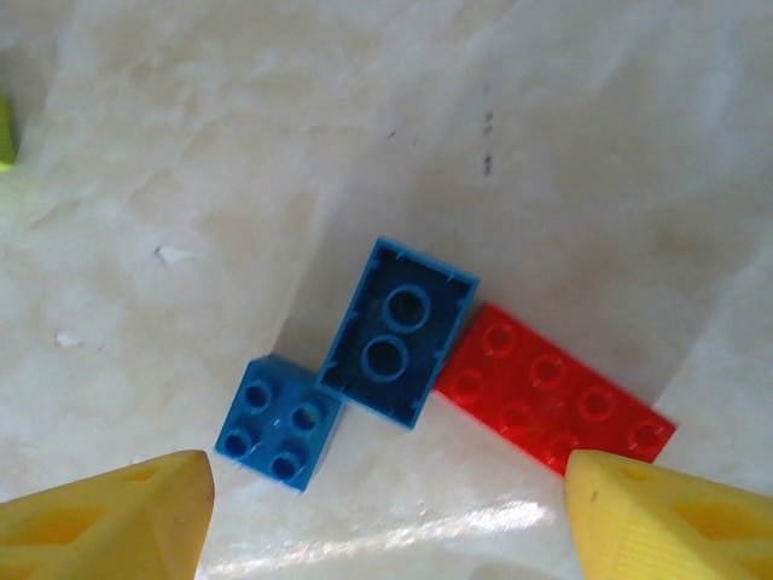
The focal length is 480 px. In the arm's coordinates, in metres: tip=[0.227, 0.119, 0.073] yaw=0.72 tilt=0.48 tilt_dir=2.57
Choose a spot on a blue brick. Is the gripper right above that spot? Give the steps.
Blue brick: pixel (412, 299)
Spot straight below the gripper: (409, 418)
Offset right in the image: about 0.001 m
Offset up in the image: about 0.034 m
Image right, in the arm's axes = (cos(yaw), sin(yaw)) = (cos(0.72), sin(0.72)) = (0.752, 0.659)
Image up, in the arm's axes = (-sin(yaw), cos(yaw)) = (-0.659, 0.752)
Move = offset right * image right + offset up * image up = 0.001 * (0.752, 0.659) + 0.034 * (-0.659, 0.752) = (-0.022, 0.026) m
Target = tip + move = (0.227, 0.119) + (-0.022, 0.026) = (0.205, 0.145) m
Distance to move = sqrt((-0.022)^2 + 0.026^2) = 0.034 m
Lined up (within 0.02 m)? 0.034 >= 0.02, so no
